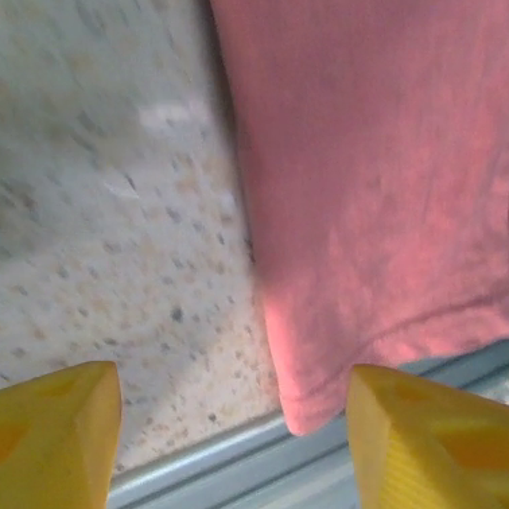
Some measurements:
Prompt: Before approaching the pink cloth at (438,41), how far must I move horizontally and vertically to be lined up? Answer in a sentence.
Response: You'd go 5.3 centimetres right and 4.8 centimetres up.

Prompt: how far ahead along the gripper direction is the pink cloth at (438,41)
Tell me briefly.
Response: Looks like 7.2 centimetres.

